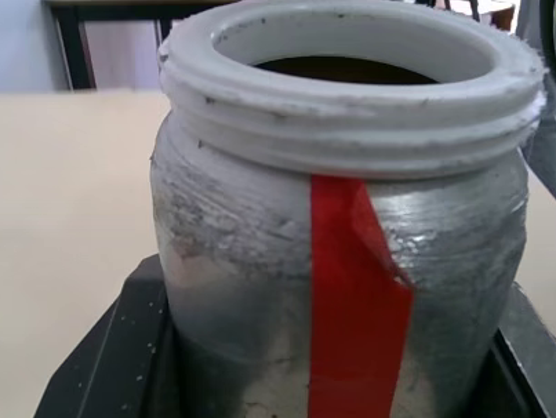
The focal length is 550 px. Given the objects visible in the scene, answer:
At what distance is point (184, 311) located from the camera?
2.51 inches

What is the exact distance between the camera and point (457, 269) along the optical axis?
0.056 meters

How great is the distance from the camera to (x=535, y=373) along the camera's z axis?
0.061 metres

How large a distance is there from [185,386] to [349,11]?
53 millimetres

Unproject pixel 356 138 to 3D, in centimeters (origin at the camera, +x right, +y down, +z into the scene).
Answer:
(0.7, -0.7, 5.2)

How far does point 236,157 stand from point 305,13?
2.5 cm

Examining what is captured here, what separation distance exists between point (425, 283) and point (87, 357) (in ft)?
0.129

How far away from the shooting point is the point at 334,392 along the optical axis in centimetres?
6.0

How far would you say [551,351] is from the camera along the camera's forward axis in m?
0.065

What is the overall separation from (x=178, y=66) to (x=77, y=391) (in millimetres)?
37

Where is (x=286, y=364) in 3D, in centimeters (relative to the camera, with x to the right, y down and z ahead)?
(0.1, 1.7, 5.9)

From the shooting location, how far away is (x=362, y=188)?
54 millimetres

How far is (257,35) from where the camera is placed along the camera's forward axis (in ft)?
0.229

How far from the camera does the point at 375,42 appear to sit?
7.2 cm

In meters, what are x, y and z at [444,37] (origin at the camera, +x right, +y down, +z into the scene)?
(0.021, -0.021, 0.069)

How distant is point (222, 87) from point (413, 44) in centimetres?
3.0

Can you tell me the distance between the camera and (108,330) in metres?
0.067

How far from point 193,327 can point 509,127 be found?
0.134 ft
